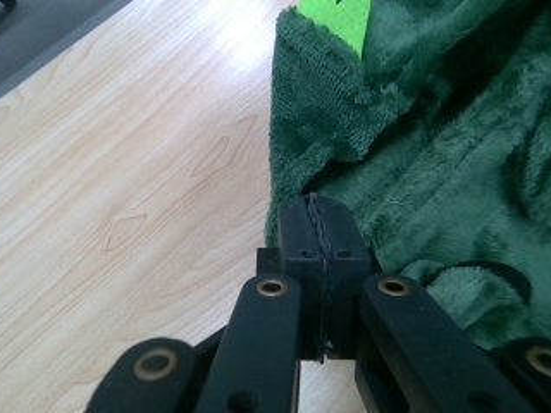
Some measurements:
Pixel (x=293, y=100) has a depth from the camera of 131 millimeters.
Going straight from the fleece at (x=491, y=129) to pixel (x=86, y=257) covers 223 millimeters.
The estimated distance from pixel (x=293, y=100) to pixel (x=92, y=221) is 172 millimeters.
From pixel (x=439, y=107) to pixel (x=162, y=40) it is 248 millimeters.
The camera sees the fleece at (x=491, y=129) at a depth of 136 millimeters.
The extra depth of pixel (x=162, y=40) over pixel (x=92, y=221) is 69 millimeters.
